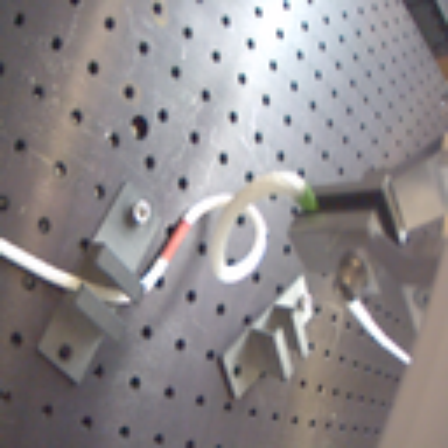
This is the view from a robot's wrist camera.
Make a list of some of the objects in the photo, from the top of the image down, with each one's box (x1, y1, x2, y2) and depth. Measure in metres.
- gray metal bracket: [80, 182, 158, 301], 0.204 m
- white cable: [0, 238, 130, 304], 0.166 m
- gray metal bracket: [220, 276, 312, 399], 0.250 m
- gray metal bracket: [38, 287, 122, 382], 0.190 m

